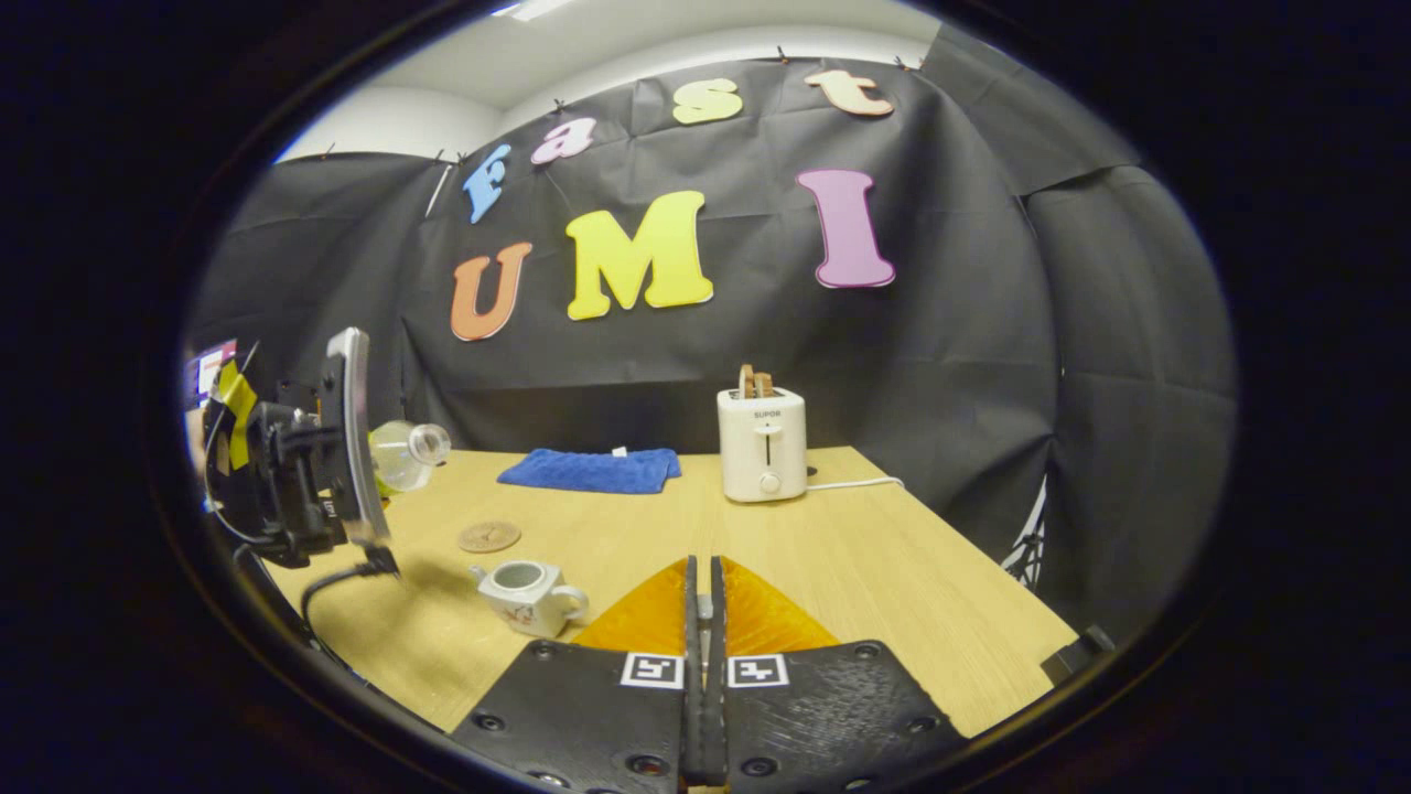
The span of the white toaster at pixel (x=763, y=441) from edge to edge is 122 millimetres.
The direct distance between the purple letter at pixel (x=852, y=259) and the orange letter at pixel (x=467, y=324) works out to 1027 millimetres.
